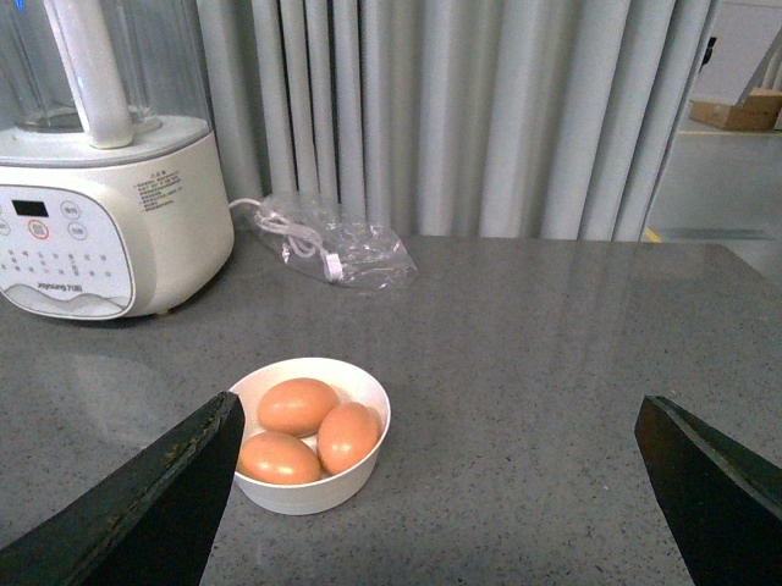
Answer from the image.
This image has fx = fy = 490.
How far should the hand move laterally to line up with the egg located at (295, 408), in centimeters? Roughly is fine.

That's 8cm left.

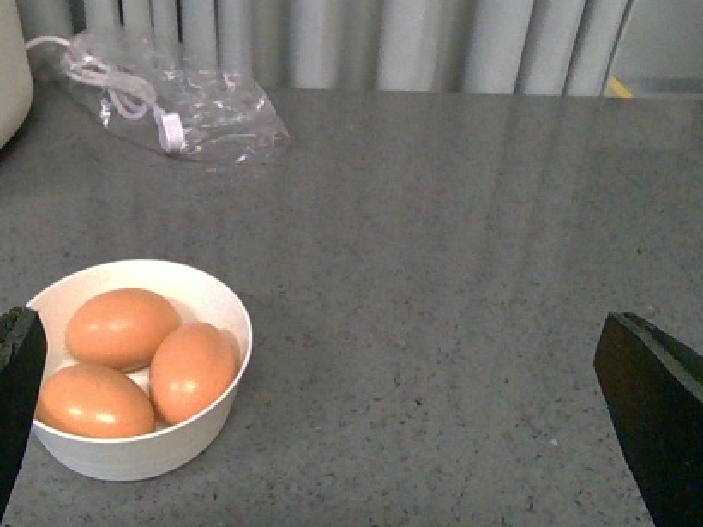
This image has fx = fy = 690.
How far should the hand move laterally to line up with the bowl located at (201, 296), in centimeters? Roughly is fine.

That's 4cm left.

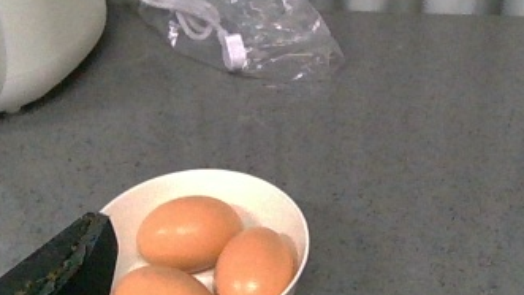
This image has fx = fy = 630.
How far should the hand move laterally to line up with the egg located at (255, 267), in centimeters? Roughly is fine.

That's 3cm left.

